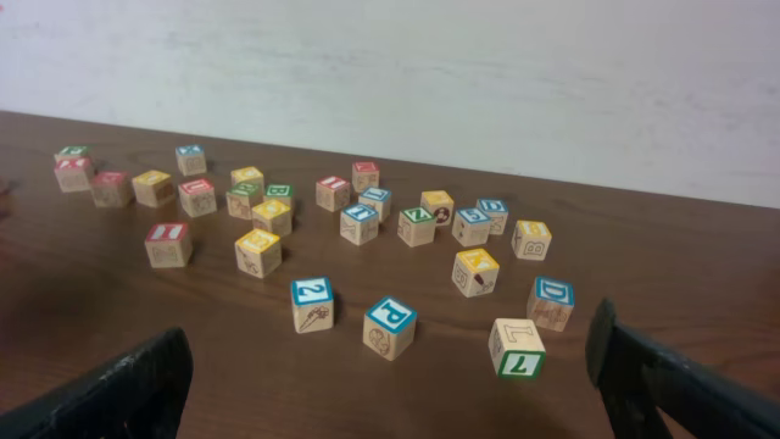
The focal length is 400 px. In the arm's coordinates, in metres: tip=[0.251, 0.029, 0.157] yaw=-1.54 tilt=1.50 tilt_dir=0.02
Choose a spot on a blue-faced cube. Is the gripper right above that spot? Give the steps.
Blue-faced cube: pixel (551, 299)
Spot straight below the gripper: below the picture
Error right in the picture: about 0.143 m
Error up in the picture: about 0.187 m
Picture right, in the arm's axes = (cos(yaw), sin(yaw)) = (cos(-1.54), sin(-1.54)) = (0.031, -1.000)
Picture up, in the arm's axes = (-sin(yaw), cos(yaw)) = (1.000, 0.031)
Move = error right * picture right + error up * picture up = 0.143 * (0.031, -1.000) + 0.187 * (1.000, 0.031) = (0.191, -0.137) m
Target = tip + move = (0.251, 0.029) + (0.191, -0.137) = (0.442, -0.108) m
Distance to move = sqrt(0.191^2 + (-0.137)^2) = 0.235 m
Lined up (within 0.02 m)? 0.235 >= 0.02, so no
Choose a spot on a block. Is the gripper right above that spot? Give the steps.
Block: pixel (391, 317)
Spot straight below the gripper: below the picture
Error right in the picture: about 0.011 m
Error up in the picture: about 0.155 m
Picture right, in the arm's axes = (cos(yaw), sin(yaw)) = (cos(-1.54), sin(-1.54)) = (0.031, -1.000)
Picture up, in the arm's axes = (-sin(yaw), cos(yaw)) = (1.000, 0.031)
Move = error right * picture right + error up * picture up = 0.011 * (0.031, -1.000) + 0.155 * (1.000, 0.031) = (0.155, -0.006) m
Target = tip + move = (0.251, 0.029) + (0.155, -0.006) = (0.406, 0.023) m
Distance to move = sqrt(0.155^2 + (-0.006)^2) = 0.155 m
Lined up (within 0.02 m)? 0.155 >= 0.02, so no
